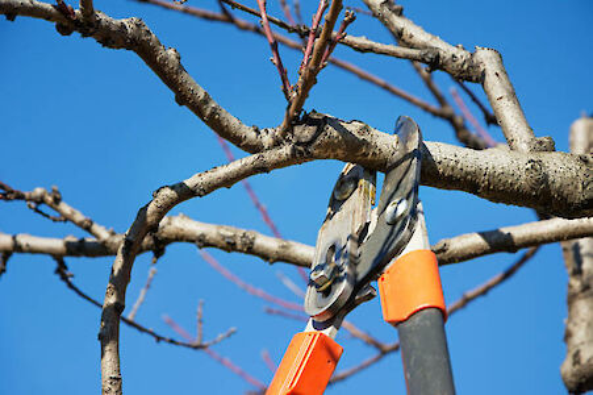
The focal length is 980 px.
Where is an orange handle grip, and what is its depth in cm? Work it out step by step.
Location: (410, 286)
Endpoints: (385, 320), (435, 256)
Apparent span = √((435 - 385)² + (320 - 256)²) = 81 px
Physical span ≈ 5.8 cm
Depth = focal length × physical span / apparent span = 980 × 5.8 / 81 = 70.2 cm
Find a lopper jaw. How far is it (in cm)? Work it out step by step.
Location: (363, 231)
Endpoints: (313, 328), (416, 125)
Apparent span = √((416 - 313)² + (328 - 125)²) = 228 px
Physical span ≈ 17.5 cm
Depth = focal length × physical span / apparent span = 980 × 17.5 / 228 = 75.2 cm
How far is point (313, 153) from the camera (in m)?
0.739
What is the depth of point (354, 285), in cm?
73.7
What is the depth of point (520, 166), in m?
0.807
